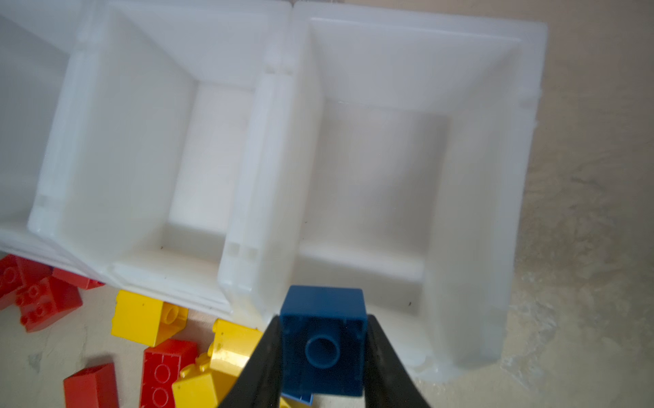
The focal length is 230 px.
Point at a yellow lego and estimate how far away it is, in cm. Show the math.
Position in the image: (146, 320)
Edges: (142, 343), (154, 299)
Span in the image = sqrt((154 - 142)**2 + (343 - 299)**2) = 46 px
Real span ~ 3.2 cm
Distance = focal length * real span / span in the image = 230 * 3.2 / 46 = 16.0 cm
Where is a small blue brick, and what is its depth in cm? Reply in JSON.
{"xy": [323, 316], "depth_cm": 8.2}
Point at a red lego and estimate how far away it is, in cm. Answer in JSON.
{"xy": [89, 387], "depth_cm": 19.2}
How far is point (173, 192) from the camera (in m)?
0.203
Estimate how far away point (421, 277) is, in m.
0.172
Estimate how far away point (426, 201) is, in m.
0.176
